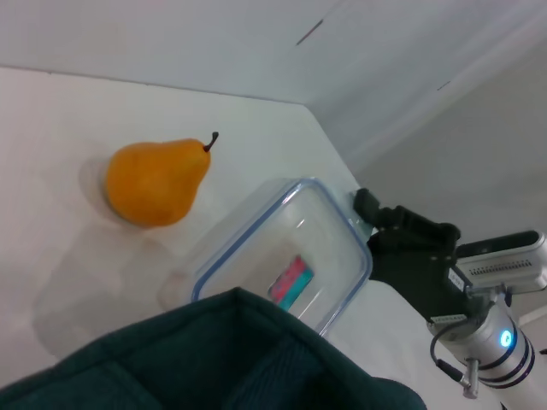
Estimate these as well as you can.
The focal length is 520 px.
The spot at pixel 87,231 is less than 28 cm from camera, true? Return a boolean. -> False
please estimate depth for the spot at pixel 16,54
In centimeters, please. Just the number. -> 40.7
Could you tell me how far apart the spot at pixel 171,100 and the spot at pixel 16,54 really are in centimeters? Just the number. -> 18.2
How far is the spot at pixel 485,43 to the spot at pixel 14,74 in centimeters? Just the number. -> 97.2
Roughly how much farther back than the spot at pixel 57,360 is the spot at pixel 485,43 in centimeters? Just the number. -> 77.9
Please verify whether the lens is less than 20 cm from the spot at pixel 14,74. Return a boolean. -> False
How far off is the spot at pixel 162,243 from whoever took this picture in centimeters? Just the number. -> 44.0
